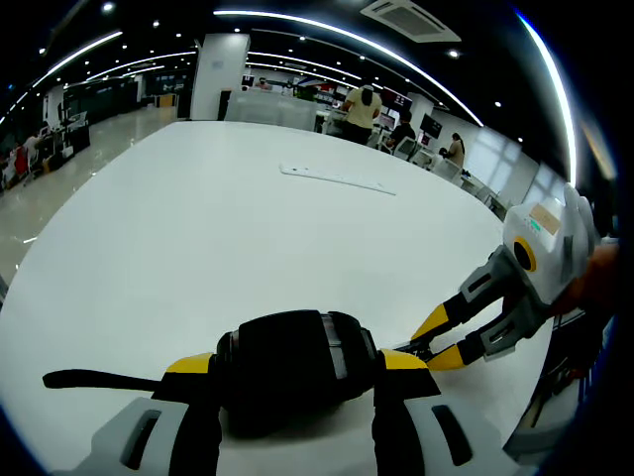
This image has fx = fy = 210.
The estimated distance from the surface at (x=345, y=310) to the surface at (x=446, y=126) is 754 cm.
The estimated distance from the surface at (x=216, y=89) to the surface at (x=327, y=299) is 577 cm.
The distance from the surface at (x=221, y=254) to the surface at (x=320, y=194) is 22 cm.
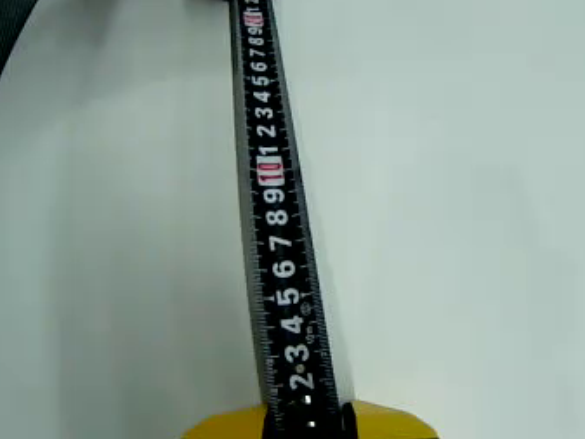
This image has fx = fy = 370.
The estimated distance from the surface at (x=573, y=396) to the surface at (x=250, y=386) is 14 cm.
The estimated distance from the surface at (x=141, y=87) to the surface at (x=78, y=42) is 9 cm.
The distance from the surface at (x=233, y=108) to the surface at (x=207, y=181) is 4 cm.
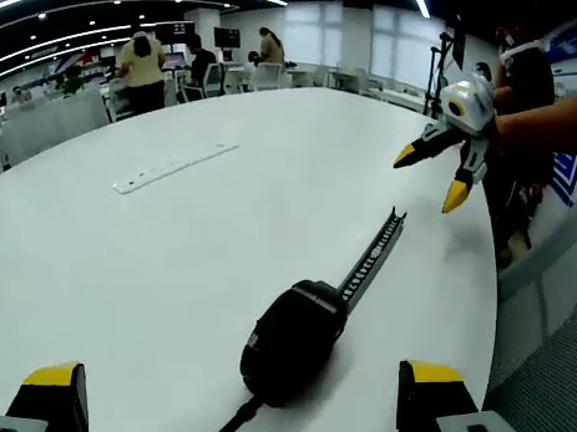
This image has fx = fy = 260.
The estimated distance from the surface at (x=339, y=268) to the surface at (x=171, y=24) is 543 cm.
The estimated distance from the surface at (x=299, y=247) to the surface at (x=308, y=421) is 20 cm.
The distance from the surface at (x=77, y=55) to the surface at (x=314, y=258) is 733 cm.
